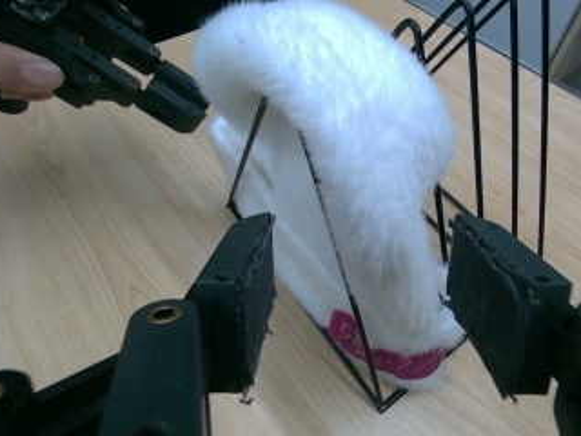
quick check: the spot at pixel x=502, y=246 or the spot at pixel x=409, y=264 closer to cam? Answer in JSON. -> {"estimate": "spot at pixel x=502, y=246"}
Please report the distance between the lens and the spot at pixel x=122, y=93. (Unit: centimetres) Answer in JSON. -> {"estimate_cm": 25.4}
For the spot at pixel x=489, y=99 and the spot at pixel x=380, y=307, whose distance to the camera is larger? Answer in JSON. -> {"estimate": "spot at pixel x=489, y=99"}
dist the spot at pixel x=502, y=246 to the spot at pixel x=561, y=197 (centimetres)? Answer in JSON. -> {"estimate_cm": 30.7}
